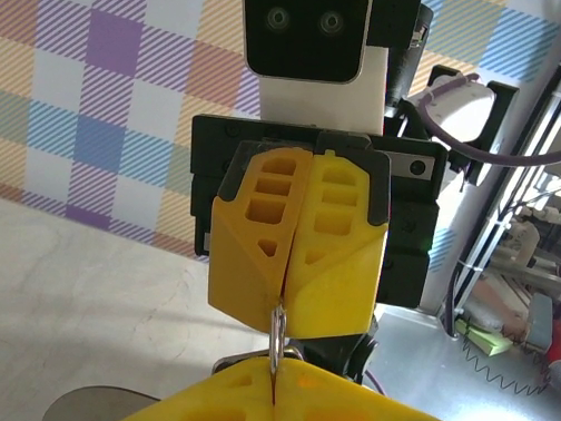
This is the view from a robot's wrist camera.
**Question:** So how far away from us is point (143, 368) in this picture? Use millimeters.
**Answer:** 493 millimeters

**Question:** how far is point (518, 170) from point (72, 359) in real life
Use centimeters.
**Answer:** 69.1 centimeters

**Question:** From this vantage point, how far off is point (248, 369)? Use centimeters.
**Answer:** 8.4 centimeters

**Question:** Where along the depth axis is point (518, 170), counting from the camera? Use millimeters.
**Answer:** 705 millimeters

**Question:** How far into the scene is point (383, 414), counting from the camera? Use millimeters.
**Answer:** 68 millimeters

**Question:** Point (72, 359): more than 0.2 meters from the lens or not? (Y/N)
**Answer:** Y

